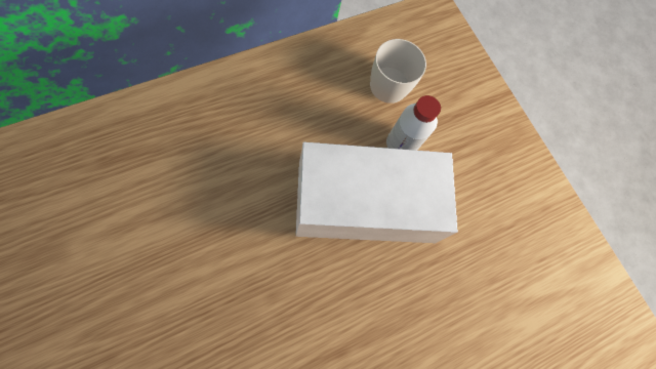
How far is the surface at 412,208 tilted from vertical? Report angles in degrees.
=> 90
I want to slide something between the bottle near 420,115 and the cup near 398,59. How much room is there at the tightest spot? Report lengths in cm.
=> 3
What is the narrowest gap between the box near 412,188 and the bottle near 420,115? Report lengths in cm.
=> 2
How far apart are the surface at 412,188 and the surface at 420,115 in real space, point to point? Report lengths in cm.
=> 9
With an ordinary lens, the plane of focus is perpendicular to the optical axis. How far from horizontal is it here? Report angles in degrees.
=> 20
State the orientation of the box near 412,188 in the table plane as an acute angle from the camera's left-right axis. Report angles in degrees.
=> 1
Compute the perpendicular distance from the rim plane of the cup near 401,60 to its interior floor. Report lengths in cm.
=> 6
